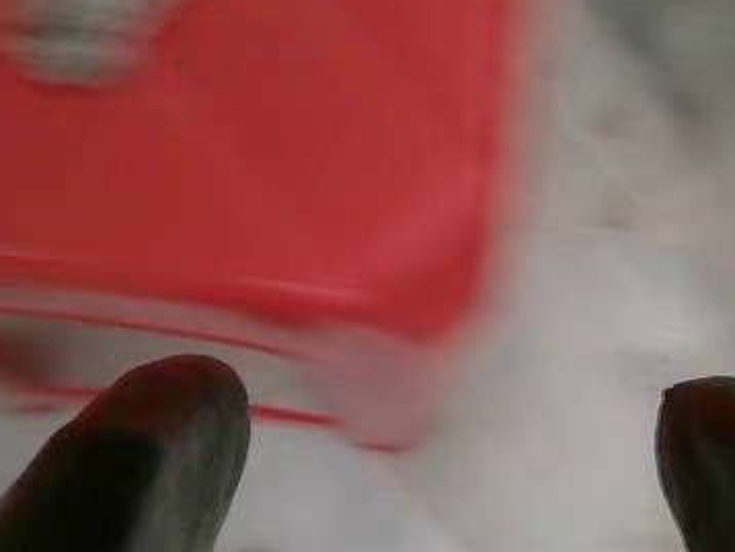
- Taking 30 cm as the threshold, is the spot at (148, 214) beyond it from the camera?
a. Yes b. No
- b
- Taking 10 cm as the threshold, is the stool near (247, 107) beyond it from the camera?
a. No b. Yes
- b
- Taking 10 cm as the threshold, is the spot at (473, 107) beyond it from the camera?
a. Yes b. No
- a
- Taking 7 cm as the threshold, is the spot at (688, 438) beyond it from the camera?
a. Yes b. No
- a
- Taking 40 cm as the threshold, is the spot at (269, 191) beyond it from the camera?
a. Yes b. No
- b
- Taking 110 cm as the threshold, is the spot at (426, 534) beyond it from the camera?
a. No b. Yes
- a
